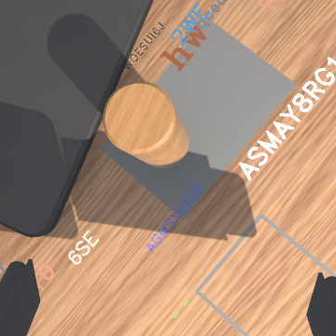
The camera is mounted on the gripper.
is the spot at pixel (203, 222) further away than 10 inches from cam No
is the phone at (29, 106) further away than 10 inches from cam No
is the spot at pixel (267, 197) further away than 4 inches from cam Yes
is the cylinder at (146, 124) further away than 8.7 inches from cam No
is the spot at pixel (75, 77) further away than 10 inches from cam No
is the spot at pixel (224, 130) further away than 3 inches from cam Yes
